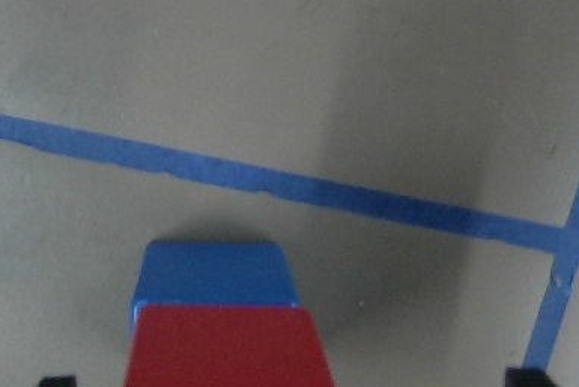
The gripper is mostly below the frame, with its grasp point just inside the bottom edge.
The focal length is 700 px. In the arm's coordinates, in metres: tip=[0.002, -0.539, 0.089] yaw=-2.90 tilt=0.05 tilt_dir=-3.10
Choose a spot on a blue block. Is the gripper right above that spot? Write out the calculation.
Blue block: at (182, 273)
Where the gripper would land: (286, 386)
Gap right in the image: about -0.025 m
Gap up in the image: about 0.007 m
Image right, in the arm's axes = (cos(yaw), sin(yaw)) = (cos(-2.90), sin(-2.90)) = (-0.971, -0.239)
Image up, in the arm's axes = (-sin(yaw), cos(yaw)) = (0.239, -0.971)
Move = gap right * image right + gap up * image up = -0.025 * (-0.971, -0.239) + 0.007 * (0.239, -0.971) = (0.026, -0.001) m
New position = tip + move = (0.002, -0.539) + (0.026, -0.001) = (0.028, -0.540) m
Distance to move = sqrt(0.026^2 + (-0.001)^2) = 0.026 m
Lined up (within 0.02 m)? 0.026 >= 0.02, so no
